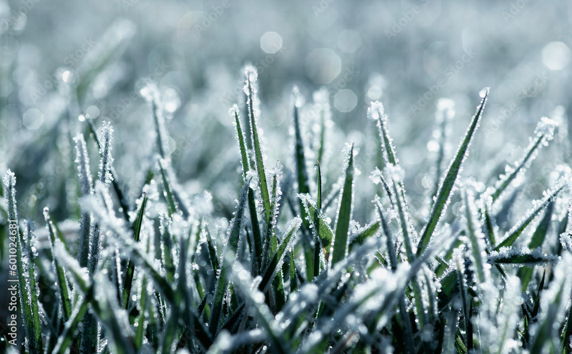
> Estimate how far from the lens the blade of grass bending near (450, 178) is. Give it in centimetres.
Approx. 16.7 cm.
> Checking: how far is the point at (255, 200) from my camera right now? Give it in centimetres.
Approx. 18.1 cm.
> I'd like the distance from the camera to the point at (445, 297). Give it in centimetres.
Approx. 16.8 cm.
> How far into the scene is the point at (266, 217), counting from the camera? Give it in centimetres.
Approx. 17.5 cm.
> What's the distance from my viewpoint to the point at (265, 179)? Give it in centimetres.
Approx. 17.7 cm.
